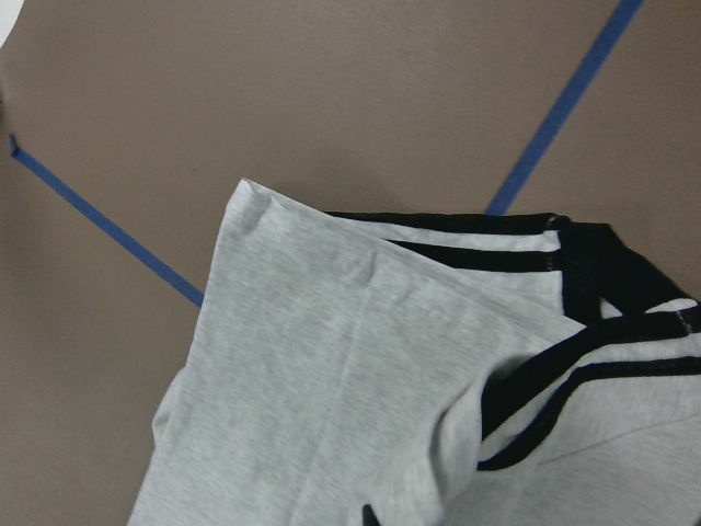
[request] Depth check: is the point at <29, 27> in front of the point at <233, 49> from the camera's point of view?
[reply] no
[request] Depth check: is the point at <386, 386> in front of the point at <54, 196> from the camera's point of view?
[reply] yes
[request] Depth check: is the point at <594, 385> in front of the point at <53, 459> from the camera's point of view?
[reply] yes
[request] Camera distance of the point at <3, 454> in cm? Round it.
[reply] 42 cm
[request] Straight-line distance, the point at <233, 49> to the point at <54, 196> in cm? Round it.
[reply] 19 cm
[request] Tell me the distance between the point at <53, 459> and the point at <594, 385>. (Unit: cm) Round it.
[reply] 40 cm
